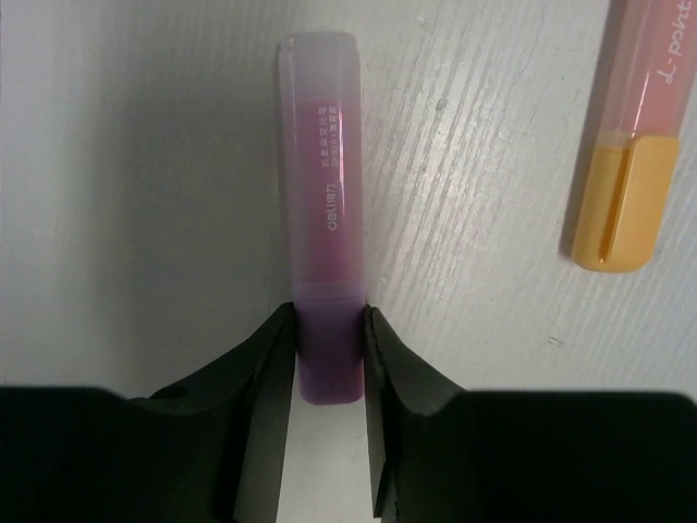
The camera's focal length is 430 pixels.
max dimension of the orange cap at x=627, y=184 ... 4.3 centimetres
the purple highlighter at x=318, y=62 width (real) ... 2.3 centimetres
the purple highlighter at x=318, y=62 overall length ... 11.4 centimetres
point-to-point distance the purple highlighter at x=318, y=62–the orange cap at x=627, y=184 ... 9.8 centimetres
